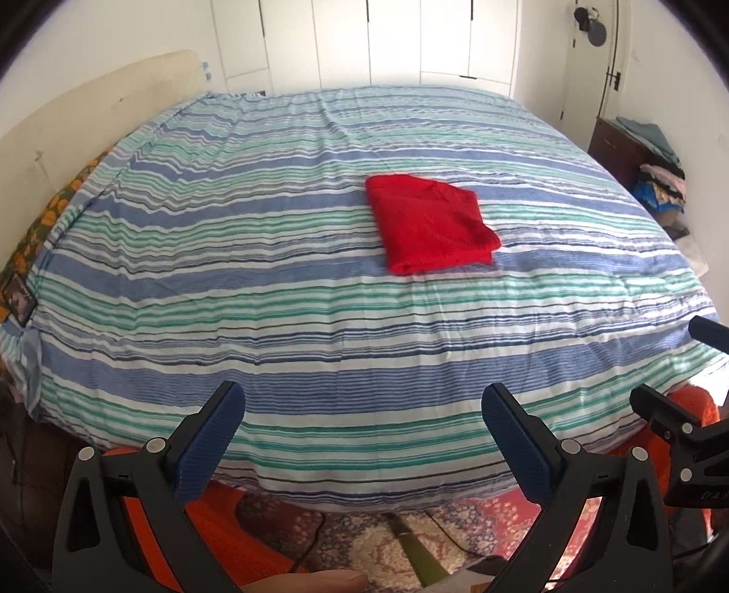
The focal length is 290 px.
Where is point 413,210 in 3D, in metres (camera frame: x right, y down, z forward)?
(0.090, -0.158, 0.505)

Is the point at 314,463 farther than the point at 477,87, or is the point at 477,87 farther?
the point at 477,87

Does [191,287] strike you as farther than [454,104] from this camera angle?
No

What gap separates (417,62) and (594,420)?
7.645 feet

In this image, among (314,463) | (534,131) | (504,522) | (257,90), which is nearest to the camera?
(314,463)

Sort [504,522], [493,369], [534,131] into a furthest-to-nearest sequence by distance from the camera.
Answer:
[534,131] > [504,522] > [493,369]

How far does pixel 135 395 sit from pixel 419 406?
0.383 metres

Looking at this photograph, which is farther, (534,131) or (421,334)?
(534,131)

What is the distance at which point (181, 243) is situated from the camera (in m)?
0.495

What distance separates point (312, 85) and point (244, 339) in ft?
7.141

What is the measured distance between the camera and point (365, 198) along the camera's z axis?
1.798 feet

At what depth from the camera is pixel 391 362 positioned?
0.326 metres

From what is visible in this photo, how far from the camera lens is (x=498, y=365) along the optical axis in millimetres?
317

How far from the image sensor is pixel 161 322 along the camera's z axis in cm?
38.2

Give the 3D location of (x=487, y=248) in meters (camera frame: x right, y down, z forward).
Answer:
(0.199, -0.078, 0.432)

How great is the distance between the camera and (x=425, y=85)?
125.3 centimetres

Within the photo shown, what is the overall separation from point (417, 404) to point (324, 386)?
10.6cm

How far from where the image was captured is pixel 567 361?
300 millimetres

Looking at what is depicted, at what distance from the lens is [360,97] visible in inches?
42.73

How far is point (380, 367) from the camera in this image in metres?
0.322

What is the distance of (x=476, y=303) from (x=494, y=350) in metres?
0.074

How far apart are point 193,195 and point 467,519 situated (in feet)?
3.466

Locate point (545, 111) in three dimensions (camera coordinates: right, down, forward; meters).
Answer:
(1.640, -1.674, 1.812)
